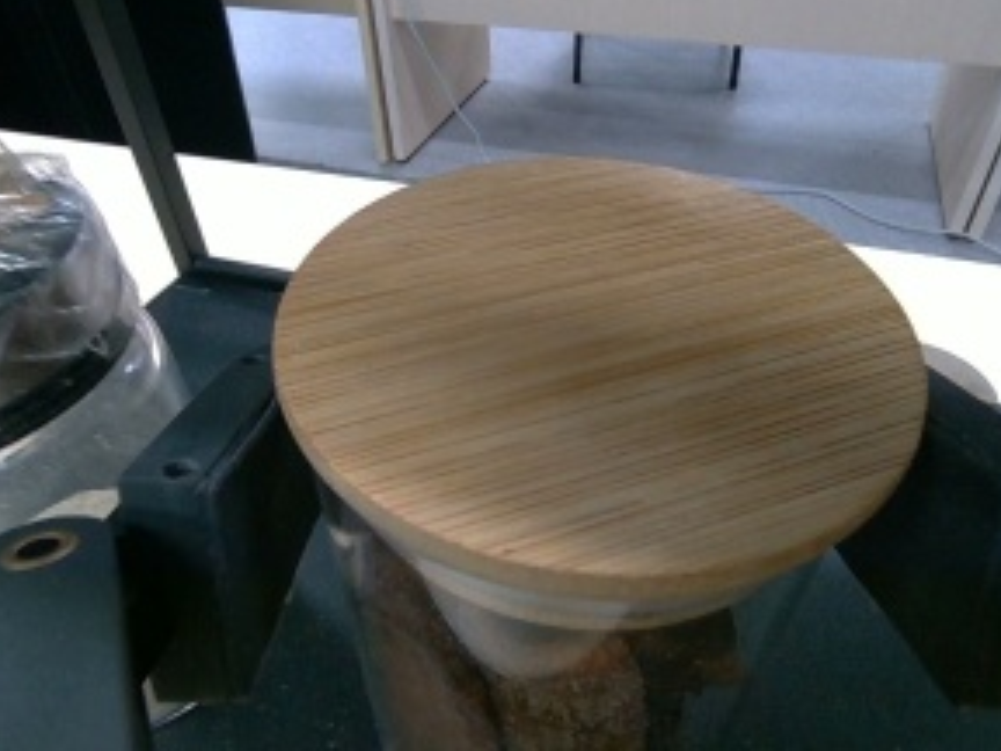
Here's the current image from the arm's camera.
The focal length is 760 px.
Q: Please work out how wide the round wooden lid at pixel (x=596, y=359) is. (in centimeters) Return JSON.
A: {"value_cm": 5}
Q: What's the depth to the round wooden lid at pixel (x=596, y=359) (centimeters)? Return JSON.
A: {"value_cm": 6}
